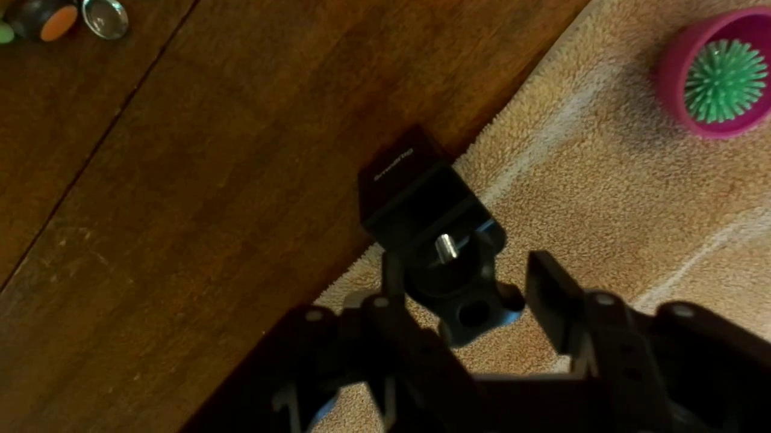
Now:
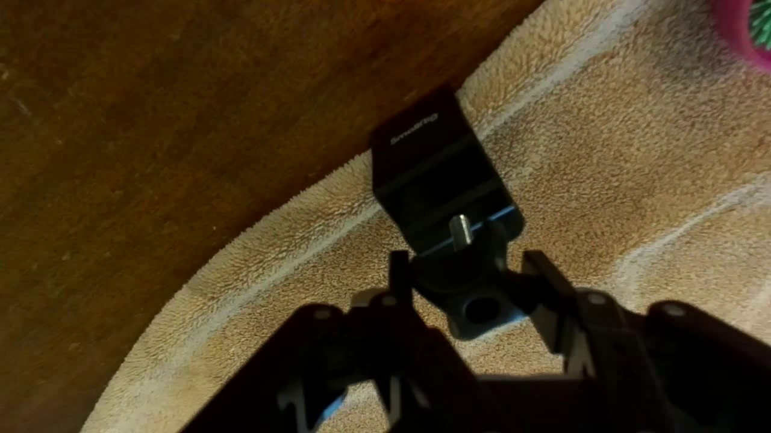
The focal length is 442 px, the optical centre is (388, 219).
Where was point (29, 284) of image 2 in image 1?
[106, 406]
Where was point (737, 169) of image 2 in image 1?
[718, 213]
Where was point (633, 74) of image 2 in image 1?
[604, 151]
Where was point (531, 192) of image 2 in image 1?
hidden
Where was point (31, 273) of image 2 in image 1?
[107, 396]
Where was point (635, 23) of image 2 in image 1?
[594, 113]
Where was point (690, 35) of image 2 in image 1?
[645, 114]
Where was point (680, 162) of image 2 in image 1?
[664, 214]
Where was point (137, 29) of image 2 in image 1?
[190, 184]
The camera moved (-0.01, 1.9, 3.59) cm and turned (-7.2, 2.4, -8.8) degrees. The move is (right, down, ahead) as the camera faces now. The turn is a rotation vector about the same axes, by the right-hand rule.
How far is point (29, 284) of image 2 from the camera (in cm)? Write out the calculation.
In image 1: (106, 406)
Lens distortion: small
With the camera's turn undone = (106, 406) rotated by (7.2, -2.4, 8.8) degrees = (70, 303)
Disparity in x = 70 - 29 = 41 px
Pixels from centre = 70 - 388 = -318 px
Depth = (focal length * move right - pixels from centre * move ahead) / disparity = (442 * (-0.01) - (-318) * 3.59) / 41 = (-4.42 - (-1141.62)) / 41 = 1137.2 / 41 = 27.7 cm
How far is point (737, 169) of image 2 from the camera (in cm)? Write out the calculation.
In image 1: (718, 213)
Lens distortion: small
With the camera's turn undone = (718, 213) rotated by (7.2, -2.4, 8.8) degrees = (692, 206)
Disparity in x = 692 - 737 = -45 px
Pixels from centre = 692 - 388 = 304 px
Depth = (focal length * move right - pixels from centre * move ahead) / disparity = (442 * (-0.01) - 304 * 3.59) / (-45) = (-4.42 - 1091.36) / (-45) = -1095.78 / (-45) = 24.4 cm
